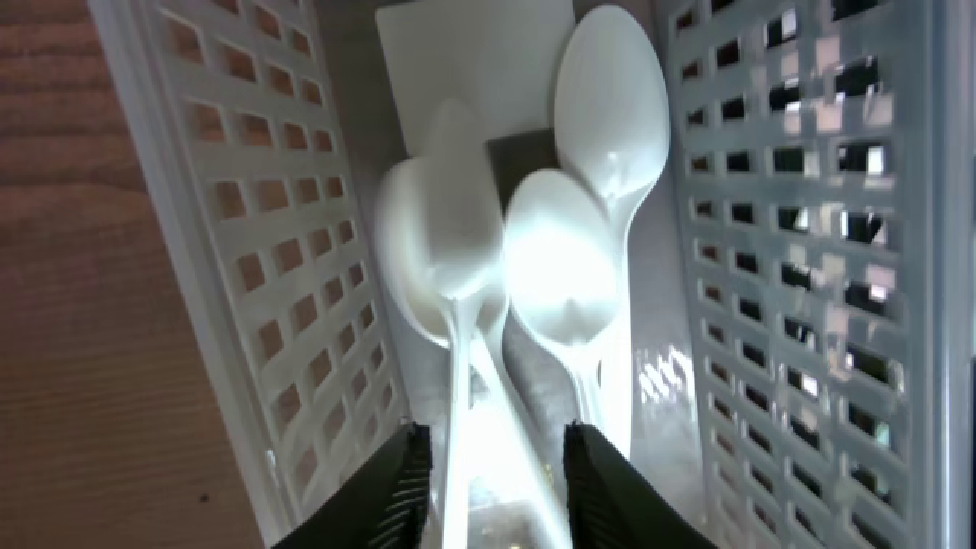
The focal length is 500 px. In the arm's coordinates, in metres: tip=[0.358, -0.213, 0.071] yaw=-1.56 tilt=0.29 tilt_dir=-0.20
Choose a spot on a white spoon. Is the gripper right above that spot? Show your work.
White spoon: at (560, 244)
Spot straight below the gripper: (476, 341)
Gap right in the image ≈ 0.025 m
Gap up in the image ≈ 0.033 m
Image right, in the arm's axes = (cos(yaw), sin(yaw)) = (cos(-1.56), sin(-1.56)) = (0.011, -1.000)
Image up, in the arm's axes = (-sin(yaw), cos(yaw)) = (1.000, 0.011)
Move = gap right · image right + gap up · image up = 0.025 · (0.011, -1.000) + 0.033 · (1.000, 0.011) = (0.033, -0.025) m
Goal = tip + move = (0.358, -0.213) + (0.033, -0.025) = (0.391, -0.238) m
Distance to move = √(0.033² + (-0.025)²) = 0.041 m
Lined up (within 0.02 m)? 0.041 ≥ 0.02, so no
